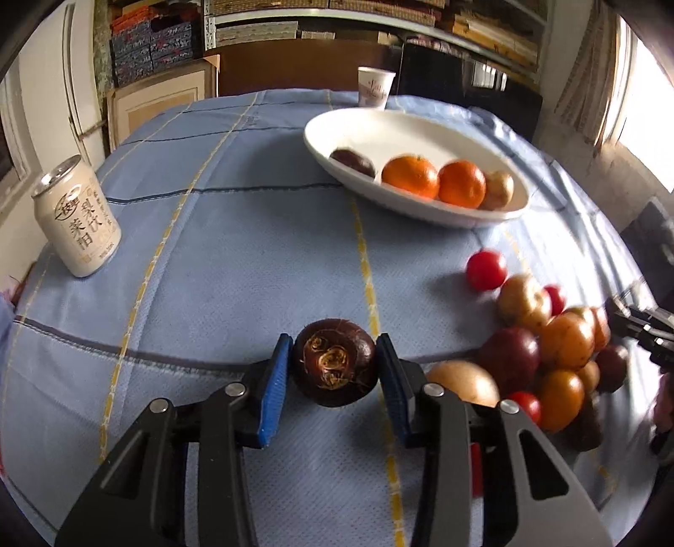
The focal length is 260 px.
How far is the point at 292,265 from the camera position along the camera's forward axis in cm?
17.1

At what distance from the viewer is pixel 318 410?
11.4 cm

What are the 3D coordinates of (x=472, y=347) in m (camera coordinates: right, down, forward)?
(0.086, 0.046, 0.143)

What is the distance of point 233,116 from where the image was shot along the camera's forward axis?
14.55 inches

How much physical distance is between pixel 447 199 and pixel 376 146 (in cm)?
14.7

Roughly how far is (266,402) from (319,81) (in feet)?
4.401

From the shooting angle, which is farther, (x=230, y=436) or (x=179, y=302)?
(x=179, y=302)

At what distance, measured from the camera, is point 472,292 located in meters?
0.170

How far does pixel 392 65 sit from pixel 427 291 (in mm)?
1303

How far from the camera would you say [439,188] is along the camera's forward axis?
192mm

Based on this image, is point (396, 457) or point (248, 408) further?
point (396, 457)

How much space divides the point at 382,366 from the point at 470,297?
0.339ft

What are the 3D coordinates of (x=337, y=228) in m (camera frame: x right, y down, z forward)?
(0.000, -0.035, 0.198)

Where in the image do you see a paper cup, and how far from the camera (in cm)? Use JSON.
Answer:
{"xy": [375, 89], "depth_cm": 39.4}

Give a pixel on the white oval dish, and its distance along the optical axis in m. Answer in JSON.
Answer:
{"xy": [405, 126], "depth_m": 0.326}

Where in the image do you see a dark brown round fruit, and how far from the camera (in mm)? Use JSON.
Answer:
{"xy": [334, 366], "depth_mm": 99}

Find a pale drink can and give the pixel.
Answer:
(76, 219)

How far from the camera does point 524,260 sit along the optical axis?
0.201 metres

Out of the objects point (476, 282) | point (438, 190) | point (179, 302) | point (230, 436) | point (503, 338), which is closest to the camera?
point (230, 436)

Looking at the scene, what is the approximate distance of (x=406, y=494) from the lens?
86 millimetres

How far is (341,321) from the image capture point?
110mm
